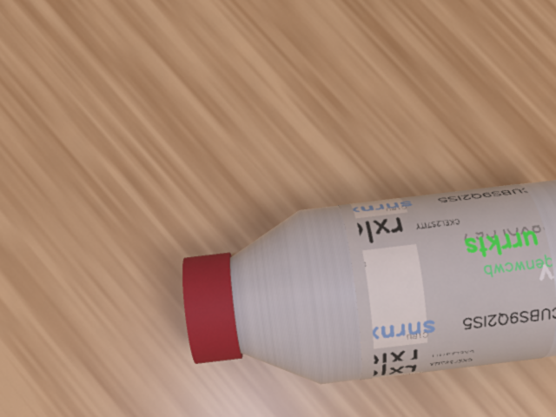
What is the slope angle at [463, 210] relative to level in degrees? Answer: approximately 42 deg
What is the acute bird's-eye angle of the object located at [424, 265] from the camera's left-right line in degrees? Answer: approximately 7 deg
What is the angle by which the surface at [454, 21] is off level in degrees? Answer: approximately 0 deg
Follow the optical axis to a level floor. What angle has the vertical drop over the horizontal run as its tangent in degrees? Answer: approximately 80 deg
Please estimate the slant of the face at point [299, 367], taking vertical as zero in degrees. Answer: approximately 23 deg
